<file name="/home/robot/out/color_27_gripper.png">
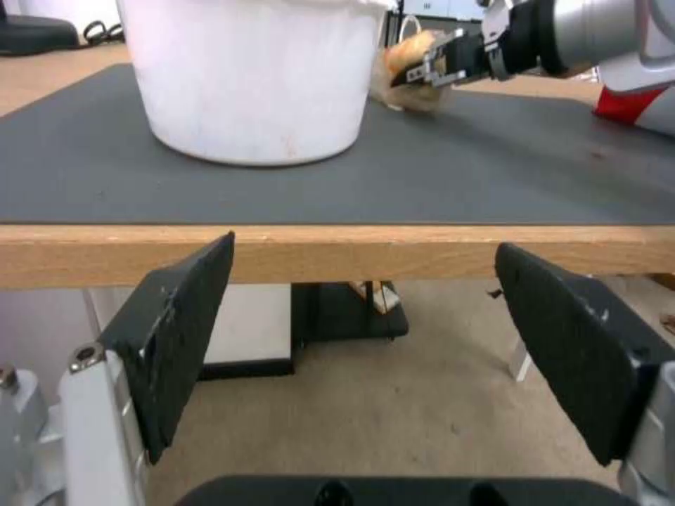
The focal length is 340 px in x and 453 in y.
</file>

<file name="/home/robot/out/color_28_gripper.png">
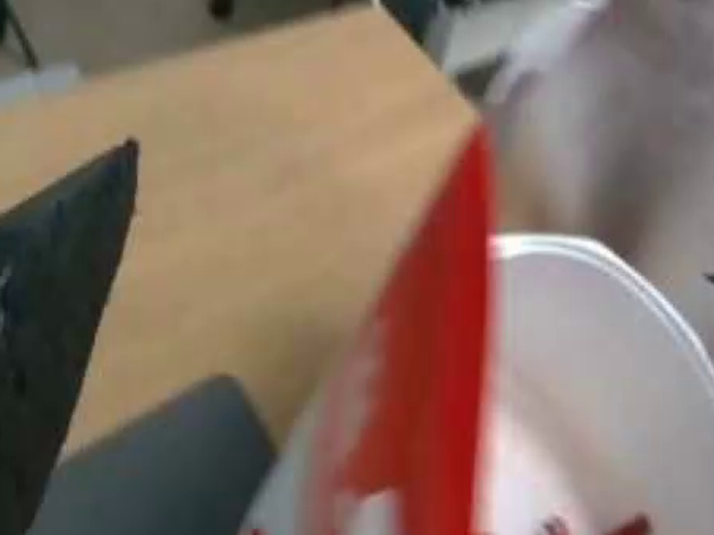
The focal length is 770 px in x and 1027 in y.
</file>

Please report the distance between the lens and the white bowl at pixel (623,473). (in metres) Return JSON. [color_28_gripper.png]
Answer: {"answer_m": 0.414}
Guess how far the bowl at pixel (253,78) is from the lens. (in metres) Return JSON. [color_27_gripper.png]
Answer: {"answer_m": 0.238}
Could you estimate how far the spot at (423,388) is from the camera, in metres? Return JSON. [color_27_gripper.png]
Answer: {"answer_m": 1.145}
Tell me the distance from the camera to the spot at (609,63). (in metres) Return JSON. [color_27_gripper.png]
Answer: {"answer_m": 0.305}
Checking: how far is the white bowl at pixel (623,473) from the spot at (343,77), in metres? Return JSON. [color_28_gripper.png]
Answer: {"answer_m": 0.432}
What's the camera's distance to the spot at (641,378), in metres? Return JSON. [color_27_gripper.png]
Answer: {"answer_m": 0.072}
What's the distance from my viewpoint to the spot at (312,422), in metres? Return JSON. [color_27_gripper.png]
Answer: {"answer_m": 1.021}
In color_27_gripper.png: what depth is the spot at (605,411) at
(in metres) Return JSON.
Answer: {"answer_m": 0.079}
